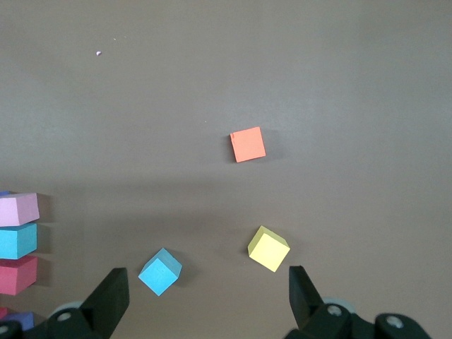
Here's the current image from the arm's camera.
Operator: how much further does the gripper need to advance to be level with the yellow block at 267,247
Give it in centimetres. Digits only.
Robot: 37.9
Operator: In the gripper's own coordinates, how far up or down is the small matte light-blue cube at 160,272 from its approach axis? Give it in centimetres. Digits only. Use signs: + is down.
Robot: 19.6
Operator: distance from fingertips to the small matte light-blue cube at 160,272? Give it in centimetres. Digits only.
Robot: 44.6
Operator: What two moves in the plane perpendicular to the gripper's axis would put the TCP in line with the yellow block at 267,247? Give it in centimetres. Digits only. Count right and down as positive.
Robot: (9.5, 14.2)
